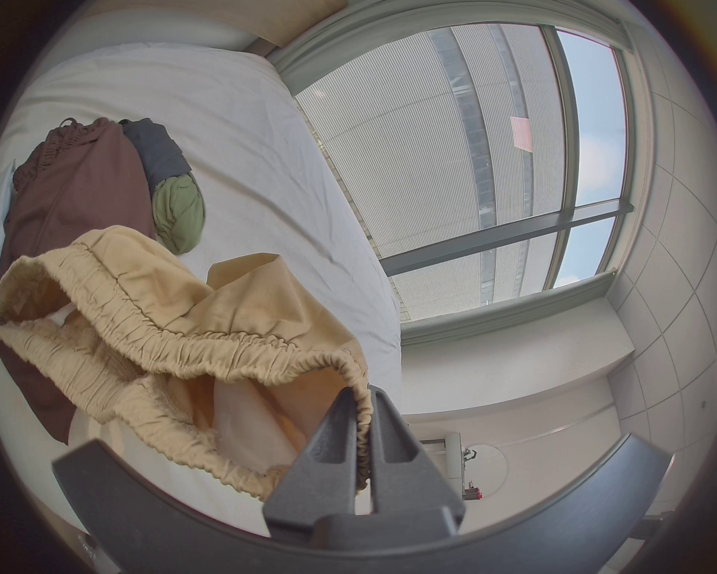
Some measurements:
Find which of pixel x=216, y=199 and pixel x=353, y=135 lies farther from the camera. Pixel x=353, y=135.
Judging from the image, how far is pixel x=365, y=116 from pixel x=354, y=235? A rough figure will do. 0.70 metres.
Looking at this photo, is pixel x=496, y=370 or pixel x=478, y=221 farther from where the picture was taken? Pixel x=496, y=370.
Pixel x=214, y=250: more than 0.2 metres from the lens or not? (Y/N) Y.
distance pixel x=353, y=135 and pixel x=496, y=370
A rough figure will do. 2.31 metres.
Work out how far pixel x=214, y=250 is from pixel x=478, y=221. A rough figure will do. 1.58 metres.
